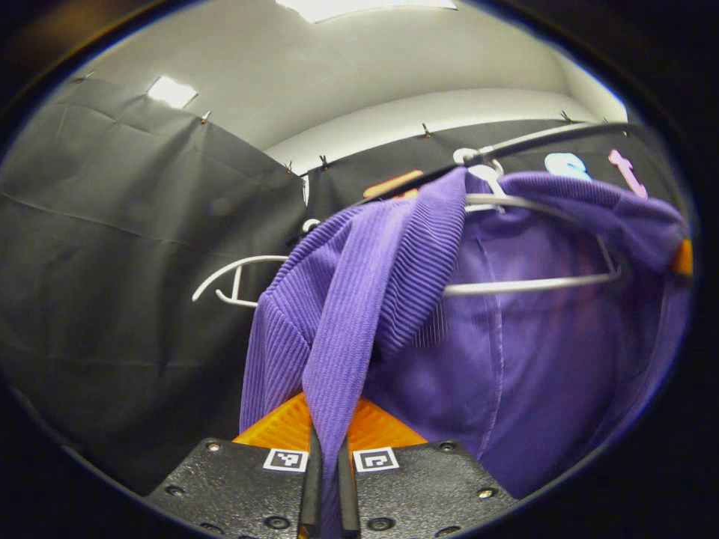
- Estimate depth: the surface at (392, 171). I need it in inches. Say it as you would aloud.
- Thirty-six inches
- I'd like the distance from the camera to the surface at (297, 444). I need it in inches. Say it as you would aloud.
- Three inches
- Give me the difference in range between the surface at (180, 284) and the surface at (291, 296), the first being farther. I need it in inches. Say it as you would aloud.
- Fifteen inches
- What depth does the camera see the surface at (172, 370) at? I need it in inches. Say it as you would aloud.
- Seventeen inches
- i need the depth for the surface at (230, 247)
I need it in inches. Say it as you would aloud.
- Twenty-seven inches
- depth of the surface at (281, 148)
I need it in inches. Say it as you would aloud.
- Ninety-three inches
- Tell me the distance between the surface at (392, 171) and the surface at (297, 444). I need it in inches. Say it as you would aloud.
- Forty inches
